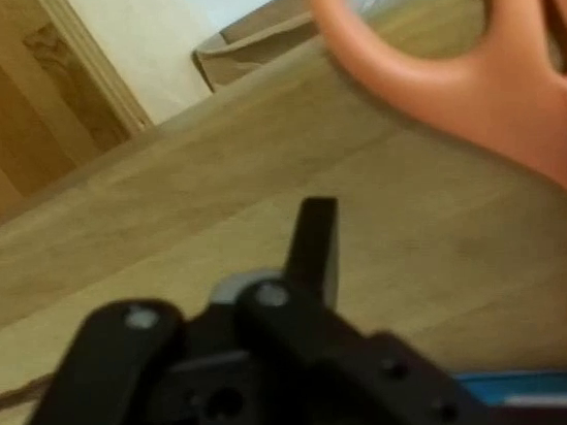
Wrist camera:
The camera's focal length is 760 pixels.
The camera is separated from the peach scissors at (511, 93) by 0.143 metres.
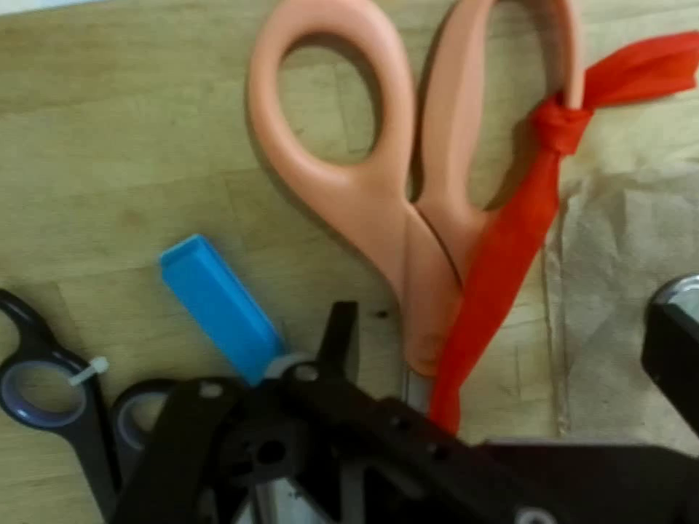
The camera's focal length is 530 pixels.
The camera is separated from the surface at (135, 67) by 0.139 metres.
